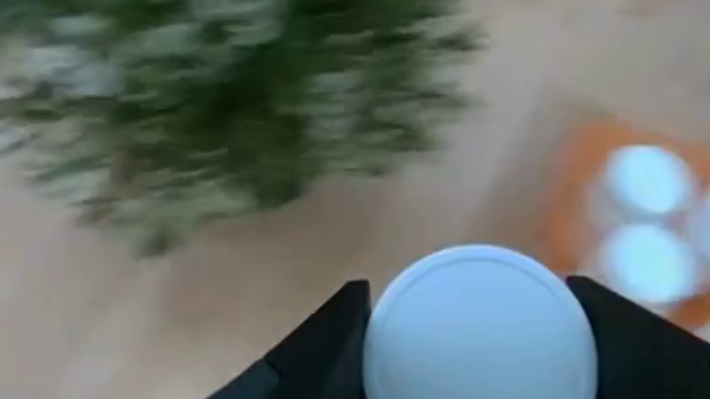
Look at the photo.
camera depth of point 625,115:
34.8 cm
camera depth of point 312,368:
7.2 cm
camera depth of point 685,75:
36.4 cm
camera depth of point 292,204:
31.8 cm
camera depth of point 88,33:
16.5 cm
